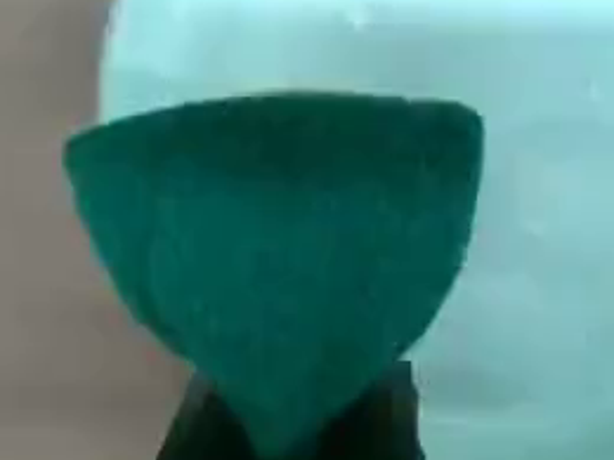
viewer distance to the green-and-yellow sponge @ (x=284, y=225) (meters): 0.135
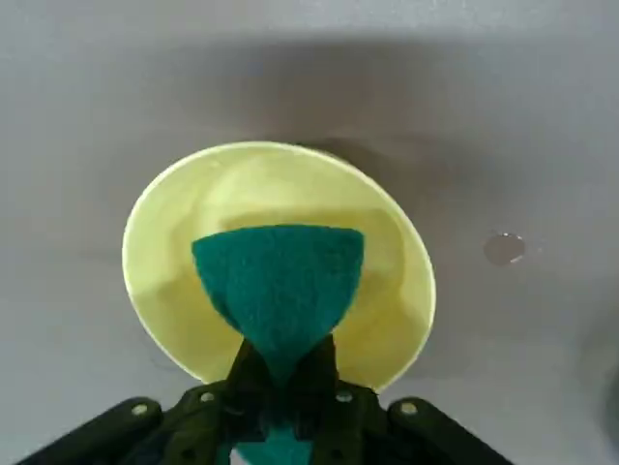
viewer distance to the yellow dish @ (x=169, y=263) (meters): 0.163
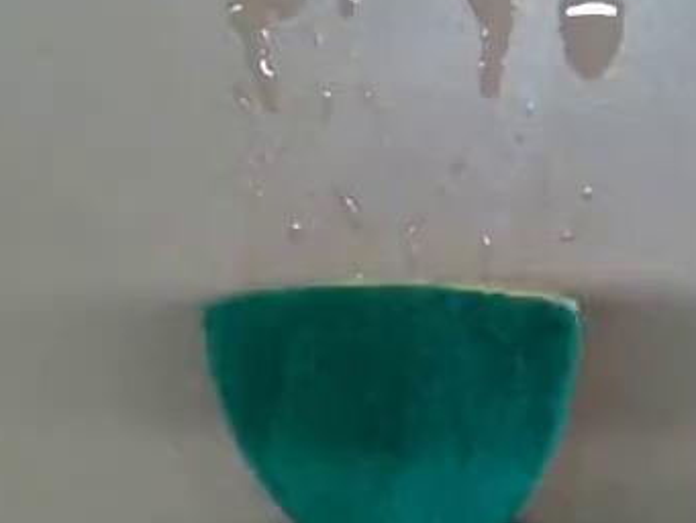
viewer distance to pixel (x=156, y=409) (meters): 0.182
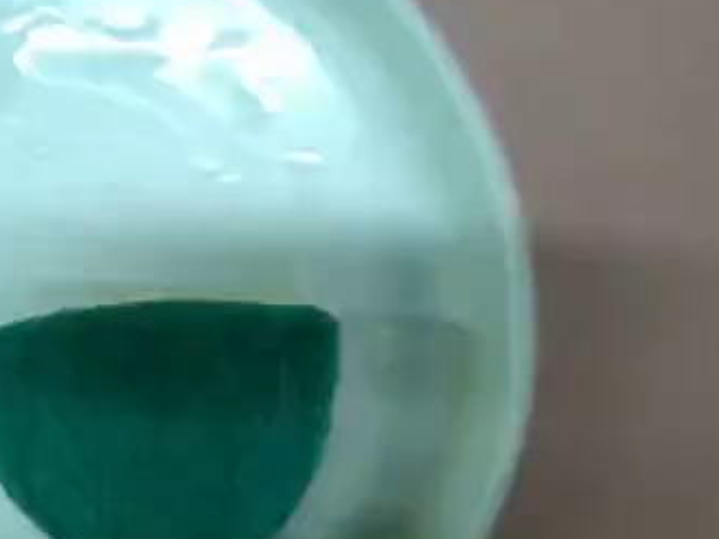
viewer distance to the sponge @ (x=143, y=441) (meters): 0.128
